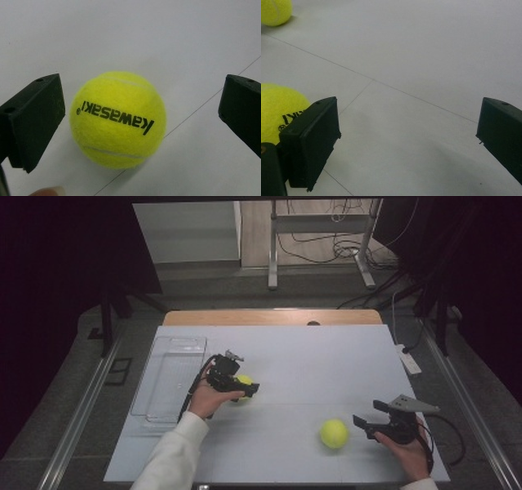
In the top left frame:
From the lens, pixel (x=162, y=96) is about 16.9 cm away.
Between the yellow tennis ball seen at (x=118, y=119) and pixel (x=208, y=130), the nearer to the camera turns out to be the yellow tennis ball seen at (x=118, y=119).
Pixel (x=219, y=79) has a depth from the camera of 18.4 cm.
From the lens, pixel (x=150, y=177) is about 14.8 cm away.
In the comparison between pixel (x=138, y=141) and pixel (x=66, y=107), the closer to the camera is pixel (x=138, y=141).
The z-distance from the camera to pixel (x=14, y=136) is 6.2 cm.
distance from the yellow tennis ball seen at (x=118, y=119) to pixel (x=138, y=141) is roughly 1.6 cm
